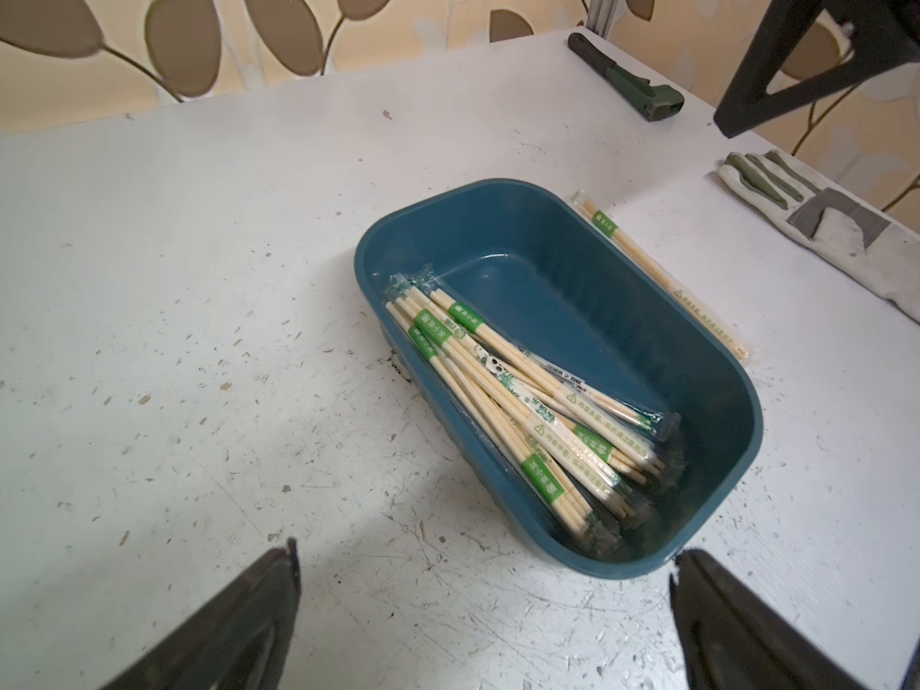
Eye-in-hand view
With respect to the fingers, the dark teal storage box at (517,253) is located on the right.
Projected onto the approach axis, the distance from the fingertips to the dark teal storage box comes to 29 cm.
